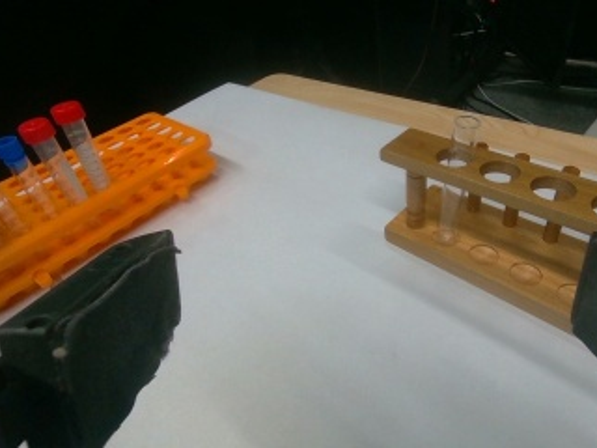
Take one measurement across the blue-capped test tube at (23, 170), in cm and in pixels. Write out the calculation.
Real size ≈ 6.8 cm
Opposite edges: (2, 139), (53, 215)
Apparent size = sqrt((53 - 2)^2 + (215 - 139)^2) = 92 px
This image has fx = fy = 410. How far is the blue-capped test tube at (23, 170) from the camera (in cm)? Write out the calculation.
Distance from the camera = focal length * real size / apparent size = 410 * 6.8 / 92 = 30.3 cm
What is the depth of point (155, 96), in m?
1.144
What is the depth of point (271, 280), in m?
0.311
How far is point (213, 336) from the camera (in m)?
0.278
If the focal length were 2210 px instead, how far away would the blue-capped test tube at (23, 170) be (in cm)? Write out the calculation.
Distance from the camera = focal length * real size / apparent size = 2210 * 6.8 / 92 = 163.3 cm
